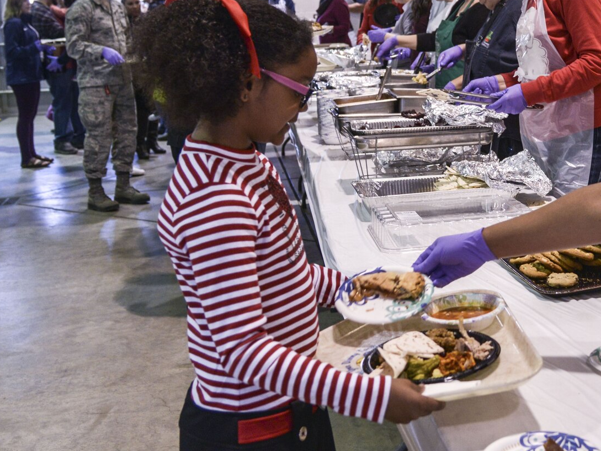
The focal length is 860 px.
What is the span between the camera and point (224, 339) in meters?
1.16

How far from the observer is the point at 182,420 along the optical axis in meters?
1.36

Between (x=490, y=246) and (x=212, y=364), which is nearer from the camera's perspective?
(x=212, y=364)

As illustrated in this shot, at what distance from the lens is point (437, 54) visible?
4638 millimetres

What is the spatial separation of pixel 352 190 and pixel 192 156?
1346 mm

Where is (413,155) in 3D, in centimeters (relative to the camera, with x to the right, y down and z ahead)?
(33, -20, 246)

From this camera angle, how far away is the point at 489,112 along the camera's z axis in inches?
104

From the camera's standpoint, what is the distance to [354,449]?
2.63 metres

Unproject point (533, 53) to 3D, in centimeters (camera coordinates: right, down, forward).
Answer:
(77, -57, 275)

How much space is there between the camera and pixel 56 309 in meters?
4.14

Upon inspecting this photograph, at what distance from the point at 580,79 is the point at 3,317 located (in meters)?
2.82

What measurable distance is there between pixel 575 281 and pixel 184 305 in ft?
9.12

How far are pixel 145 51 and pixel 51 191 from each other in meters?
5.62

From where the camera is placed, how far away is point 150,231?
212 inches

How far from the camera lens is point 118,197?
20.1 feet

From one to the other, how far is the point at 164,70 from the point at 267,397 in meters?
0.50

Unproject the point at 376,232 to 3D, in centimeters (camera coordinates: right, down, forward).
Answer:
(18, 2, 204)

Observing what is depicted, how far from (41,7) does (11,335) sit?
200 inches

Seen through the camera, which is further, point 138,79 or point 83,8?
point 83,8

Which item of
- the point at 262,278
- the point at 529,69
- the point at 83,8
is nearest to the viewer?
the point at 262,278

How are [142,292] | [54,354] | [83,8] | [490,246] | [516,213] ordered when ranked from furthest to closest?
[83,8], [142,292], [54,354], [516,213], [490,246]

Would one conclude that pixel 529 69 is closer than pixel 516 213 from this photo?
No

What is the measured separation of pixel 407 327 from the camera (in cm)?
144
